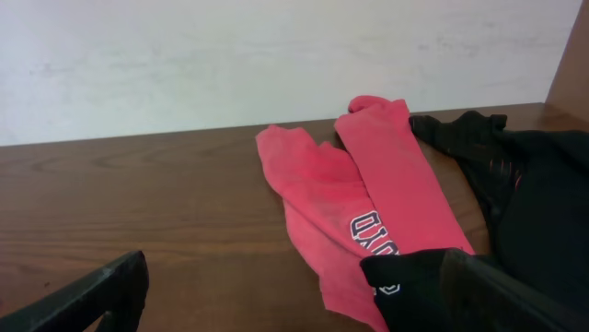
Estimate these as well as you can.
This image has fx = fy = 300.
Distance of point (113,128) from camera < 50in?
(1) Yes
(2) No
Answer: 1
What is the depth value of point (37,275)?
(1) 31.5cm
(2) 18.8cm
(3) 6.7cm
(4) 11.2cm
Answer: 1
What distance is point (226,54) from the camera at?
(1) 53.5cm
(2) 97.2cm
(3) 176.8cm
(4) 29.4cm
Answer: 1
